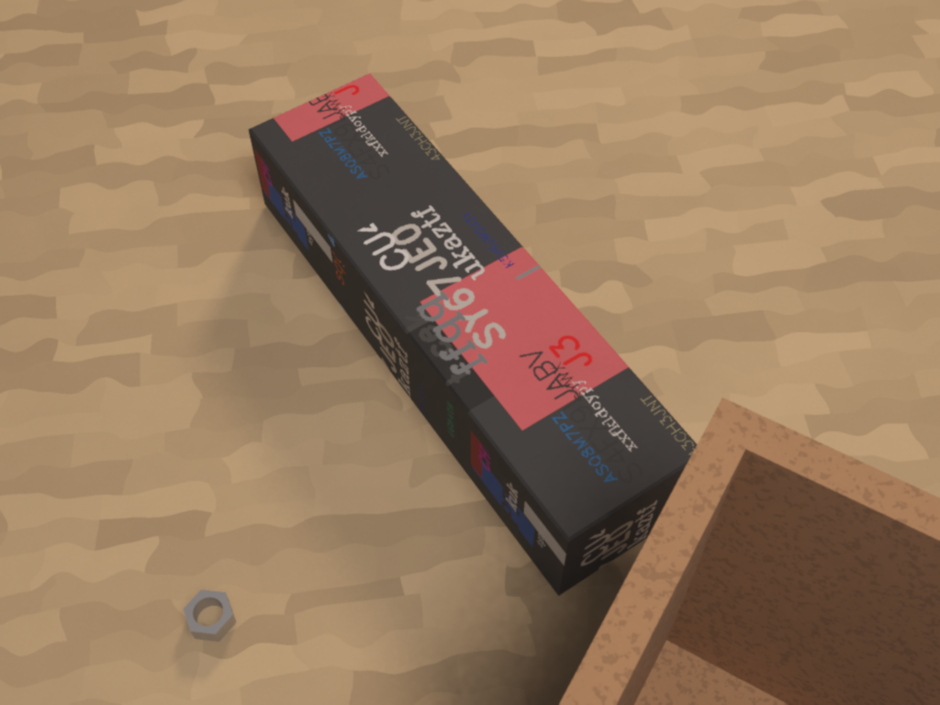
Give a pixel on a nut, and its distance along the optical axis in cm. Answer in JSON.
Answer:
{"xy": [203, 603], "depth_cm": 35.0}

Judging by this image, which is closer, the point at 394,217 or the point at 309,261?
the point at 394,217

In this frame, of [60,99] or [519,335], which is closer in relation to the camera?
[519,335]

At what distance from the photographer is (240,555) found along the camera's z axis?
0.362 meters

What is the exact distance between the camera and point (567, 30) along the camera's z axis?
489mm

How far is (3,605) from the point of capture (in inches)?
13.91

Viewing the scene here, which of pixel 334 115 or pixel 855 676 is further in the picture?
pixel 334 115

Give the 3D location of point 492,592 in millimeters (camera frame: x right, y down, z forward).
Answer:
(7, 72, 356)

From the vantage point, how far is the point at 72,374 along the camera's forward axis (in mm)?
398

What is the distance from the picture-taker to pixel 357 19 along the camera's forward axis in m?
0.493

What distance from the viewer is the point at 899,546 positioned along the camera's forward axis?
24.5 centimetres

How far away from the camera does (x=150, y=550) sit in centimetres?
36.3

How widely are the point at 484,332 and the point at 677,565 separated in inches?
5.46

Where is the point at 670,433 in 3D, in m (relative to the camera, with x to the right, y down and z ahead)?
(0.057, 0.023, 0.339)

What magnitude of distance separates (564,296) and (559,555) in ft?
0.266

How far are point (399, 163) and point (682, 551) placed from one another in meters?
0.201

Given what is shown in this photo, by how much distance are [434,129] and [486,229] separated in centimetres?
9.4

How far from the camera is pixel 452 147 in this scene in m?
0.454
